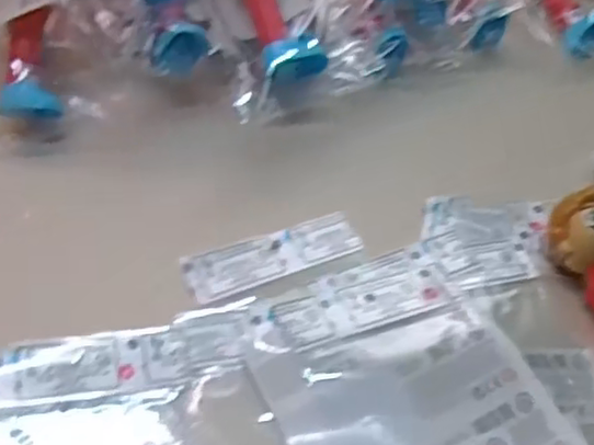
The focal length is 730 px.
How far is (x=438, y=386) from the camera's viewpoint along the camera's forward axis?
0.355 meters

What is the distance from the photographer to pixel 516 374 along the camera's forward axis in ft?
1.191

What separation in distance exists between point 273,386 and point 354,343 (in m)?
0.045

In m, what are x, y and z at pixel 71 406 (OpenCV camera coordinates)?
(-0.102, 0.083, 0.331)

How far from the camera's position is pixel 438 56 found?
49.0 centimetres

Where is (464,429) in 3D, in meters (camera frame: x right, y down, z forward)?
(0.078, 0.097, 0.347)

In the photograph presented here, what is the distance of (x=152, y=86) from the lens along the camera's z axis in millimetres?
450

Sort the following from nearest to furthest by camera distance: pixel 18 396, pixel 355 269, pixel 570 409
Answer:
pixel 18 396, pixel 570 409, pixel 355 269

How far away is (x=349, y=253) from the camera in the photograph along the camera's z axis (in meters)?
0.406

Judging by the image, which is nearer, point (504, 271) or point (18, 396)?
point (18, 396)

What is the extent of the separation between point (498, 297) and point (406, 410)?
0.286ft

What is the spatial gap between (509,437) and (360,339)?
0.082 meters

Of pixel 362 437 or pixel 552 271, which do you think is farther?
pixel 552 271

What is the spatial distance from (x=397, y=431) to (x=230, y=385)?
8.1 cm

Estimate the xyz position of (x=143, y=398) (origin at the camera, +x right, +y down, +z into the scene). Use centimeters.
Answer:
(-7.1, 8.1, 33.8)

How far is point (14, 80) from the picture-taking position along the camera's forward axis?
41.3 cm

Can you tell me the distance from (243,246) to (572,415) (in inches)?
7.33

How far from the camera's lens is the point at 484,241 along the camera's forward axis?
0.421 metres

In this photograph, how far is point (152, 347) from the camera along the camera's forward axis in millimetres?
352

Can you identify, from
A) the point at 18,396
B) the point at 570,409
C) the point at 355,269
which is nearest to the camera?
the point at 18,396

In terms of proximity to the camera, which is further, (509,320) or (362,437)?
(509,320)

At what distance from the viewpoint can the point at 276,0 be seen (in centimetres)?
46.3

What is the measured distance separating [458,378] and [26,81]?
0.286 m
